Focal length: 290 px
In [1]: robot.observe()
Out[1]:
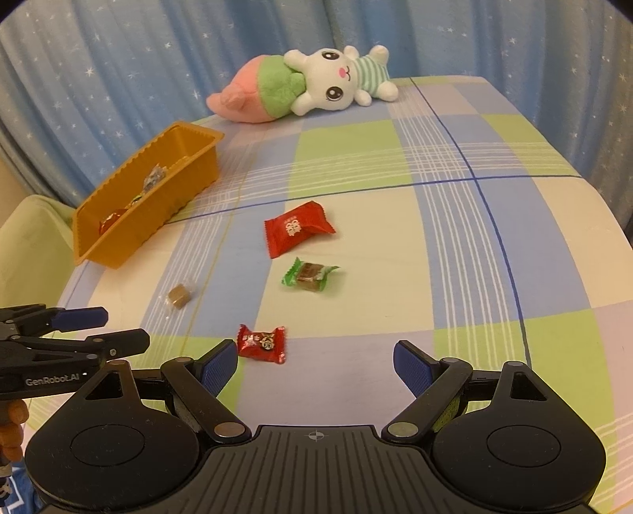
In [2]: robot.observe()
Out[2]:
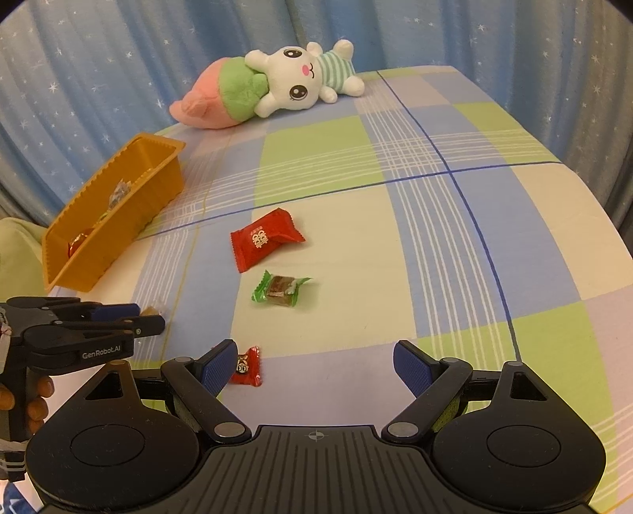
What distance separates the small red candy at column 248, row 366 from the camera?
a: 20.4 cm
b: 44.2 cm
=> a
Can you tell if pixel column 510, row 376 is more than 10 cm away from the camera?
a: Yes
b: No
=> b
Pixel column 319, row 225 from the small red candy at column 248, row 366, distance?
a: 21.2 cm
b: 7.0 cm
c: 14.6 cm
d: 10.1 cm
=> c
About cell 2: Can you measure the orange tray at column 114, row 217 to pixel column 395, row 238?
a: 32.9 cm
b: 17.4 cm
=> a
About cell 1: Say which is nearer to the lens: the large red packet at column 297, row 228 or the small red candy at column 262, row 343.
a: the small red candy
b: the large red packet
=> a
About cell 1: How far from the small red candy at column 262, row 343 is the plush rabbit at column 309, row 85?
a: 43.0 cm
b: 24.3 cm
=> a
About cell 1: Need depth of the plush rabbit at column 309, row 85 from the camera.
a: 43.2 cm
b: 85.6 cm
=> a
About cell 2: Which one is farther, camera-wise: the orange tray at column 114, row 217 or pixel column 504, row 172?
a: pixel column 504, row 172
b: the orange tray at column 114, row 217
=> b
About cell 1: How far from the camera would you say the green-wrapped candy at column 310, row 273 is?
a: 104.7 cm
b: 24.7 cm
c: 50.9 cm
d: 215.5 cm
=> b
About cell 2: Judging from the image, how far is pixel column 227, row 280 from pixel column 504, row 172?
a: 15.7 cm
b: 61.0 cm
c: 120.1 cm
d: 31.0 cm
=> d
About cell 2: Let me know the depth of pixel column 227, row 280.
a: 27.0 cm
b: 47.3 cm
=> a
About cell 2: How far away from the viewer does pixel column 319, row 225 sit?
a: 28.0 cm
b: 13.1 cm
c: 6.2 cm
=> a
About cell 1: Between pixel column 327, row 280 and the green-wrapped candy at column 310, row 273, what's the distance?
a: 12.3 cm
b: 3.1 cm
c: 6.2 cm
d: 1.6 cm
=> d
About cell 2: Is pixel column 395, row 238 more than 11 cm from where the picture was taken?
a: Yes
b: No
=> a
